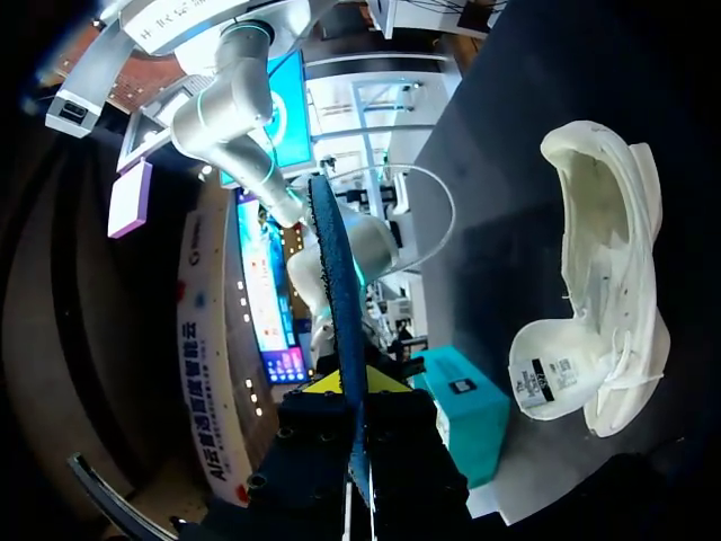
What's the distance to the point at column 359, row 87 from the camera position?
roughly 1.97 m

What's the distance to the point at column 273, row 310 from the camera position?
roughly 5.93 m

What's the distance to the point at column 442, row 260 from the camera position?
roughly 0.72 m

